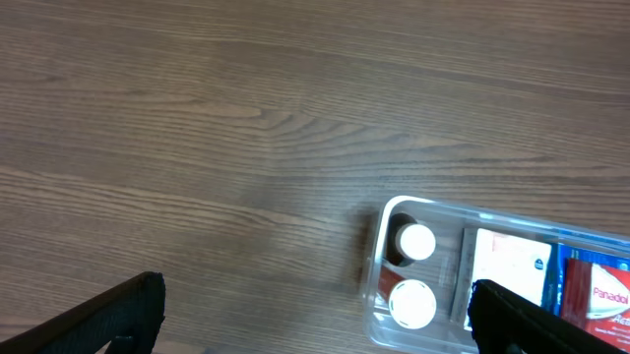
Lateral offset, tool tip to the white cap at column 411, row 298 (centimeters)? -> 7.0 right
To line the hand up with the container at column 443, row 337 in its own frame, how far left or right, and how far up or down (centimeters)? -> 13.8 right, 23.5 down
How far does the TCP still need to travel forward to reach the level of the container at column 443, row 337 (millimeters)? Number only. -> 162
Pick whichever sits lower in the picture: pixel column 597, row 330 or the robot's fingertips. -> pixel column 597, row 330
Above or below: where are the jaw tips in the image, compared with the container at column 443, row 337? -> above
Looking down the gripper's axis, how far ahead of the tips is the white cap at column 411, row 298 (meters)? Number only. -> 0.098
